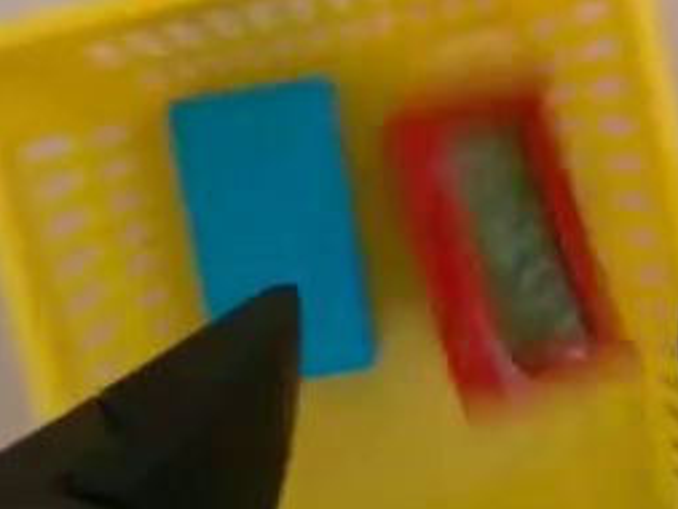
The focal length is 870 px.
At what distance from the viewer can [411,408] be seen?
201mm

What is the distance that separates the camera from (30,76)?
6.06 inches

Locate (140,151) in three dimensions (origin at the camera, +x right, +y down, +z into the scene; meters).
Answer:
(-0.042, -0.022, 0.189)

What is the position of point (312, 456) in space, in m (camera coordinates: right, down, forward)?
(-0.005, 0.045, 0.204)

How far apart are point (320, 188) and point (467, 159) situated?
0.030m

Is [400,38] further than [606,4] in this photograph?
Yes

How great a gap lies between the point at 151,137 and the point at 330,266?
0.050m

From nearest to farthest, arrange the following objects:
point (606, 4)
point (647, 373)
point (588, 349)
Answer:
point (606, 4), point (588, 349), point (647, 373)

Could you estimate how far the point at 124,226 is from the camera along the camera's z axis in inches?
7.29

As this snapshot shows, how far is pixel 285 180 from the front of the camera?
0.172 m

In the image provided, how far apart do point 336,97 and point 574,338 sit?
0.239 ft

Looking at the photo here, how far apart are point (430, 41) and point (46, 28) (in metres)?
0.081

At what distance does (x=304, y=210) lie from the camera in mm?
172

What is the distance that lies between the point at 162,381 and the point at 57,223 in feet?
0.297

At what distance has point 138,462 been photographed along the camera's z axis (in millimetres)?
67

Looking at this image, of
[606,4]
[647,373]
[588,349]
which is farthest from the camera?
[647,373]

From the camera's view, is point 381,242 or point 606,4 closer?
point 606,4

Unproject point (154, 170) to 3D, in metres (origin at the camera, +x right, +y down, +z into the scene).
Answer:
(-0.039, -0.018, 0.191)

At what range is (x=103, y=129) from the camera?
0.601ft

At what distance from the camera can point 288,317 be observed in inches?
3.90

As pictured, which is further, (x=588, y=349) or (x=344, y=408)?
(x=344, y=408)

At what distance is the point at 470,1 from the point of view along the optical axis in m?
0.173

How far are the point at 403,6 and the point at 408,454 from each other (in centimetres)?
10.1
